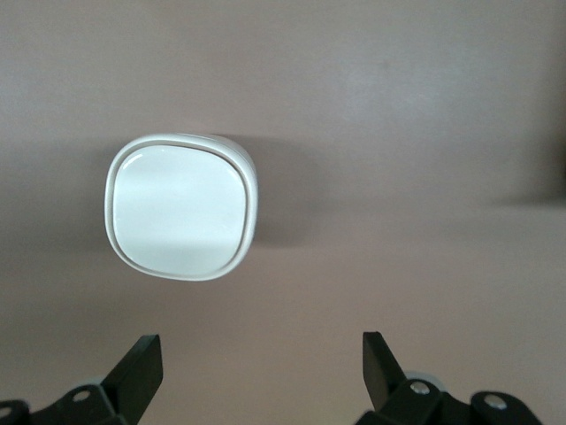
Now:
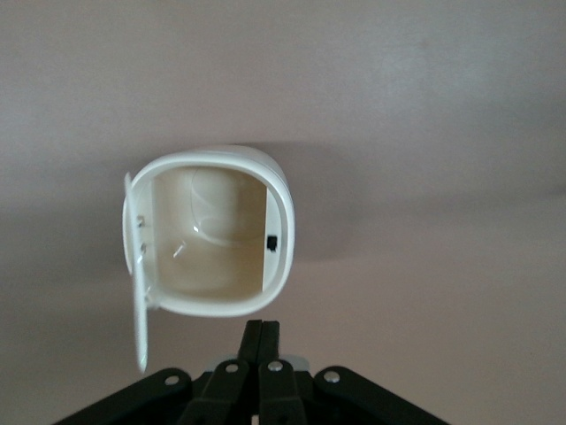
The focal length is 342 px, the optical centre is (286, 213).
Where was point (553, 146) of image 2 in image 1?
[487, 164]
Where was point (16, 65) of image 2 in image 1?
[14, 39]
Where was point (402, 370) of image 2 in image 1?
[348, 354]
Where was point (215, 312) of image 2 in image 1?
[180, 275]
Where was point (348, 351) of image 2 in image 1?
[301, 333]
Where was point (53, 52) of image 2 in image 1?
[51, 32]
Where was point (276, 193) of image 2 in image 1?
[242, 175]
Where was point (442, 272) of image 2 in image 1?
[388, 266]
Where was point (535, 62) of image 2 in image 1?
[476, 91]
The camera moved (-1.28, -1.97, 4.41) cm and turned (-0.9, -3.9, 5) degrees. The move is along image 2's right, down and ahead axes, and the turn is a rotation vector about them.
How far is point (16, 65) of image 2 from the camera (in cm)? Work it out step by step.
In image 1: (14, 39)
Lens distortion: small
Without the rotation = (14, 39) rotated by (0.9, 3.9, -5) degrees = (35, 64)
Parallax in x = 35 − 16 = 19 px
Pixels from centre = 35 − 286 = -251 px
Depth = (focal length × move right − pixels from centre × move ahead) ÷ parallax = (342 × (-1.28) − (-251) × 4.41) ÷ 19 = (-437.76 − (-1106.91)) ÷ 19 = 669.15 ÷ 19 = 35.2 cm
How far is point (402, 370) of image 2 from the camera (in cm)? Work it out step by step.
In image 1: (348, 354)
Lens distortion: small
Without the rotation = (348, 354) rotated by (0.9, 3.9, -5) degrees = (384, 343)
Parallax in y = 343 − 370 = -27 px
Pixels from centre = 343 − 213 = 130 px
Depth = (focal length × move down − pixels from centre × move ahead) ÷ parallax = (342 × (-1.97) − 130 × 4.41) ÷ (-27) = (-673.74 − 573.3) ÷ (-27) = -1247.04 ÷ (-27) = 46.2 cm
